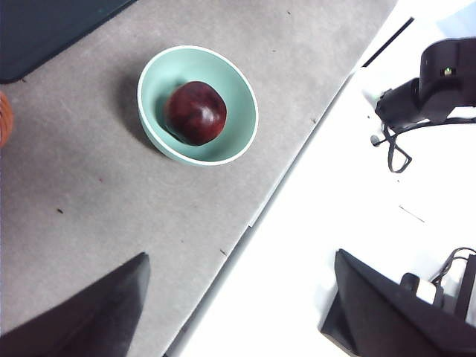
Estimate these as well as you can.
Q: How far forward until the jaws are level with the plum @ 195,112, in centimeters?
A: around 21.2 cm
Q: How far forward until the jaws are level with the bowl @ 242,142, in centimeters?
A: around 23.0 cm
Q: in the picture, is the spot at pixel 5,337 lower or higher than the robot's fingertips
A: lower
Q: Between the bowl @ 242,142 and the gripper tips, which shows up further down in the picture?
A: the gripper tips
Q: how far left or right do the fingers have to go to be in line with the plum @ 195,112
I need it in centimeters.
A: left by 4.6 cm
